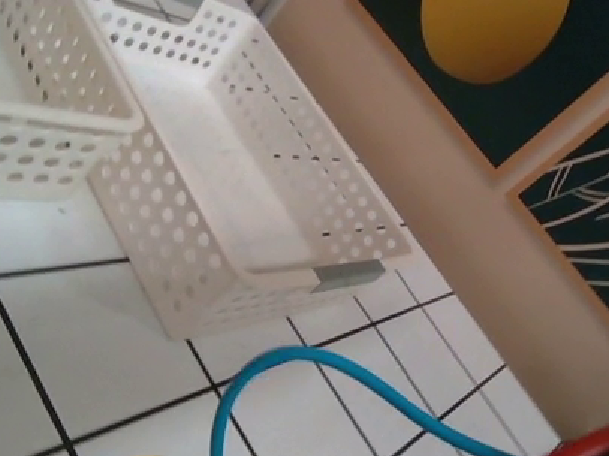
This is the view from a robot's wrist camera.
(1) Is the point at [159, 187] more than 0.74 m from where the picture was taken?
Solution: no
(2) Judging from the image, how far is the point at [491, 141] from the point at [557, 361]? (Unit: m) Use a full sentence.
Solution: The point at [491, 141] and the point at [557, 361] sit about 0.275 m from each other.
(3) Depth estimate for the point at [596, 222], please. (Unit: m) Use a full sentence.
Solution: Along the camera's viewing axis, the point at [596, 222] is 0.650 m out.
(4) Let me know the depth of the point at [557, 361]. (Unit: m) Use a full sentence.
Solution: From where the picture was taken, the point at [557, 361] is about 0.679 m away.
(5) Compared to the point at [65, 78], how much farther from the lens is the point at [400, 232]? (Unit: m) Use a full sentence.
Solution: Along the viewing axis, the point at [400, 232] lies beyond the point at [65, 78] by 0.090 m.
